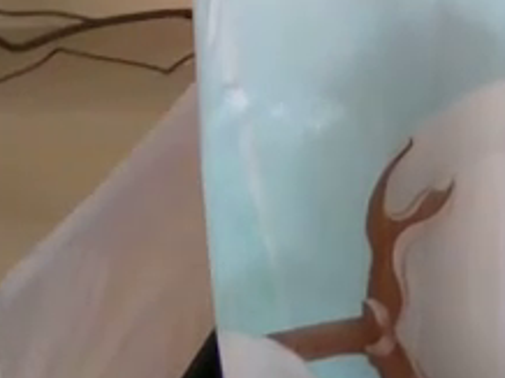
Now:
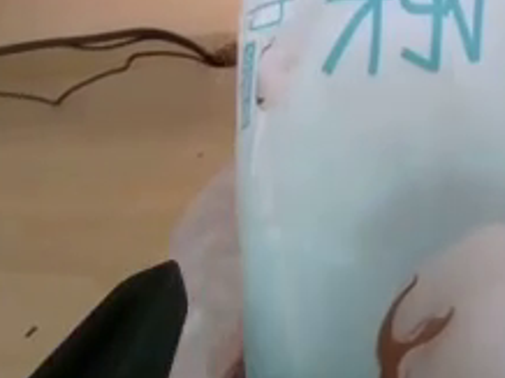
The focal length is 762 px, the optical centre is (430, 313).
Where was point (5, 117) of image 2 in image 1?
[122, 83]
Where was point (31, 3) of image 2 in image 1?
out of view
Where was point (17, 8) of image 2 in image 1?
out of view
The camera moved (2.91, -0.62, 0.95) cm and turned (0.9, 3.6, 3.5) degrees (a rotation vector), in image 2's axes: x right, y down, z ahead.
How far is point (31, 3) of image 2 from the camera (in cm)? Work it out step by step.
Match in image 1: out of view, so can't triangulate
Depth by eye ≈ 54.9 cm
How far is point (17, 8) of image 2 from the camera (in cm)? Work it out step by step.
Match in image 1: out of view, so can't triangulate
Depth by eye ≈ 55.5 cm
